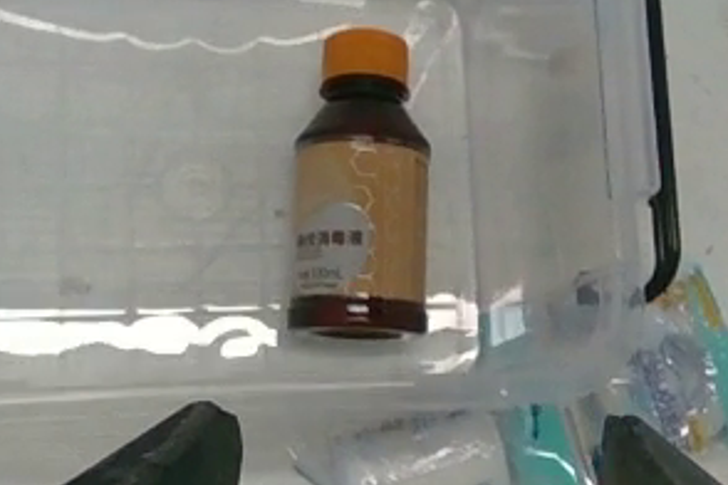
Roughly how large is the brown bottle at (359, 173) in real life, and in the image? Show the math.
True span: about 10.3 cm
Edge pixels: (355, 338), (364, 29)
Span in pixels = sqrt((364 - 355)^2 + (338 - 29)^2) = 309 px
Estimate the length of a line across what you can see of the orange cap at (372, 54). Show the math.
True span: about 2.8 cm
Edge pixels: (323, 53), (407, 56)
Span in pixels = sqrt((407 - 323)^2 + (56 - 53)^2) = 84 px
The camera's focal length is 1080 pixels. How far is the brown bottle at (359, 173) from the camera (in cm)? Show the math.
Distance = focal length * true span / span in pixels = 1080 * 10.3 / 309 = 36.0 cm
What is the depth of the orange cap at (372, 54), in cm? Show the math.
Distance = focal length * true span / span in pixels = 1080 * 2.8 / 84 = 36.0 cm
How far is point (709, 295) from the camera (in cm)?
38.1
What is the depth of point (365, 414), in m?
0.365
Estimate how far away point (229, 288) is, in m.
0.364
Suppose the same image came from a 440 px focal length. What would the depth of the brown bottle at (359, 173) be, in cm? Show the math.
Distance = focal length * true span / span in pixels = 440 * 10.3 / 309 = 14.7 cm
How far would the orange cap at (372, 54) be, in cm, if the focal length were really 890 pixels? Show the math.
Distance = focal length * true span / span in pixels = 890 * 2.8 / 84 = 29.7 cm
